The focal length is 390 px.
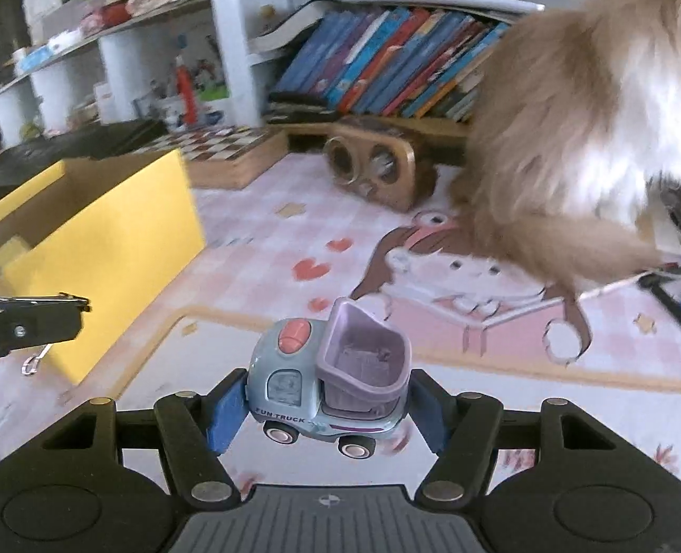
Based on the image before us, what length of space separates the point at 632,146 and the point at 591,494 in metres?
0.371

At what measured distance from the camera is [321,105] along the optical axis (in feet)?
2.054

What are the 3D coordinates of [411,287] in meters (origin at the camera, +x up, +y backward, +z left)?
(-0.010, -0.341, -0.062)

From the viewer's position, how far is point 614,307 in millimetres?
295

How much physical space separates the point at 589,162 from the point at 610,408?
0.223 m

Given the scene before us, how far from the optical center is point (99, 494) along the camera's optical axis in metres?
0.048

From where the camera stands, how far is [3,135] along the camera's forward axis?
101.3 cm

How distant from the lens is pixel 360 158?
443mm

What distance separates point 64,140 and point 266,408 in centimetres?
104.2

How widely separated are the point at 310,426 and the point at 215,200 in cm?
45.9

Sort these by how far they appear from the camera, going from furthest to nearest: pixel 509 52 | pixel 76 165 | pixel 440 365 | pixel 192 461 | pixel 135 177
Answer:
1. pixel 76 165
2. pixel 509 52
3. pixel 135 177
4. pixel 440 365
5. pixel 192 461

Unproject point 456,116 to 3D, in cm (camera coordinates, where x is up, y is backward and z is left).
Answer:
(26.3, -59.2, -19.1)

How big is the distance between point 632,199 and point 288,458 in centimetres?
40.5

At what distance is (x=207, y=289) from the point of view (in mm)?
361

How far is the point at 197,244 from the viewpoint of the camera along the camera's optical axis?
0.408m

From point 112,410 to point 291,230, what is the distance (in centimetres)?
36.8

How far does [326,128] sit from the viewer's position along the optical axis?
0.613m

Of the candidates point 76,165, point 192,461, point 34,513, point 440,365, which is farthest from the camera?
point 76,165

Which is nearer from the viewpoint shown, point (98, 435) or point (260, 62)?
point (98, 435)

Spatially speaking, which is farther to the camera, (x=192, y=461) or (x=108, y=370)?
(x=108, y=370)

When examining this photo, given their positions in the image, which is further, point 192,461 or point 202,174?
point 202,174

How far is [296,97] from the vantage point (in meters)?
0.632

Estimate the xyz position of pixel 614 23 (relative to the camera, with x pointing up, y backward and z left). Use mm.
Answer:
(221, -227, -241)
